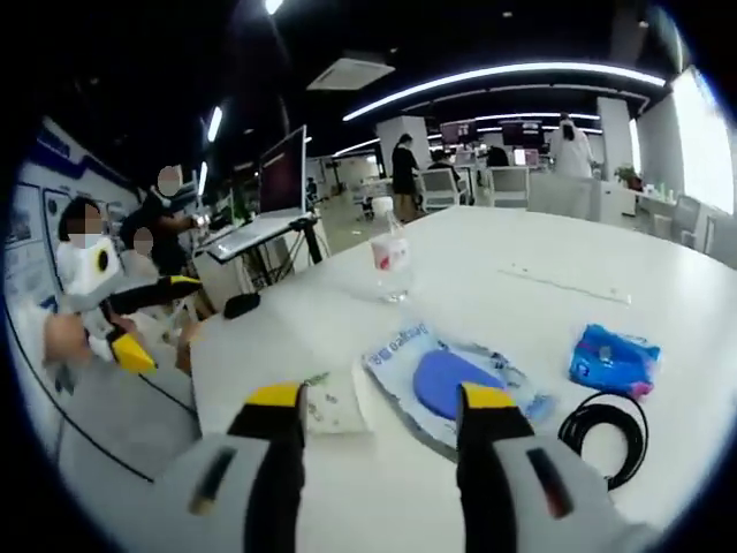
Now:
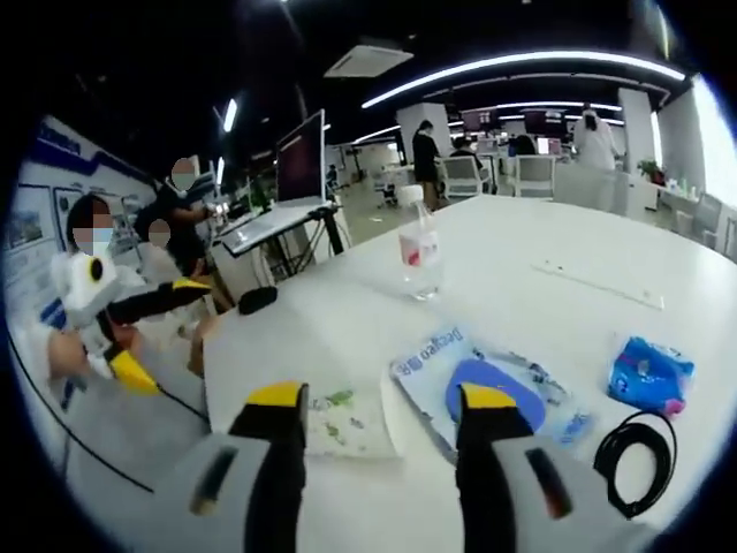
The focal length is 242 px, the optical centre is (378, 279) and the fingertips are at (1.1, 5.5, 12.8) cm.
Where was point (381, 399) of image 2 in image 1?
[354, 383]
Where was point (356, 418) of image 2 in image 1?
[331, 395]
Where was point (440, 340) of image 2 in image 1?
[408, 333]
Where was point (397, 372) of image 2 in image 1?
[369, 362]
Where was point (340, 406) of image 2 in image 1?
[317, 385]
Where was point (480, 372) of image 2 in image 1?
[445, 362]
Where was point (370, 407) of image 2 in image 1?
[343, 388]
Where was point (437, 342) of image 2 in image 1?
[405, 335]
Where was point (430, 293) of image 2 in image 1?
[400, 295]
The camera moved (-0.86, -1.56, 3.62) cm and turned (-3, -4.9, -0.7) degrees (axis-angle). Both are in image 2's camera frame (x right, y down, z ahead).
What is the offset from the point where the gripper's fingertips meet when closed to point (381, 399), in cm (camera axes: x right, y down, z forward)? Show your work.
Same point in image 1: (354, 383)
Lens distortion: too large to triangulate
Estimated depth ≈ 16.7 cm
Right of the camera ≈ 0.2 cm
Down from the camera ≈ 9.1 cm
From the fingertips = (right, down, depth) - fingertips = (0.2, 9.1, 16.7) - (1.1, 5.5, 12.8) = (-0.9, 3.6, 3.9) cm
If I closed now, would that point be between the fingertips? no
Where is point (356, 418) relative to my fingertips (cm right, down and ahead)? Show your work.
Same point in image 1: (331, 395)
Lens distortion: too large to triangulate
Estimated depth ≈ 16.0 cm
Right of the camera ≈ -1.7 cm
Down from the camera ≈ 10.5 cm
From the fingertips = (right, down, depth) - fingertips = (-1.7, 10.5, 16.0) - (1.1, 5.5, 12.8) = (-2.8, 5.0, 3.2) cm
If I closed now, would that point be between the fingertips? no
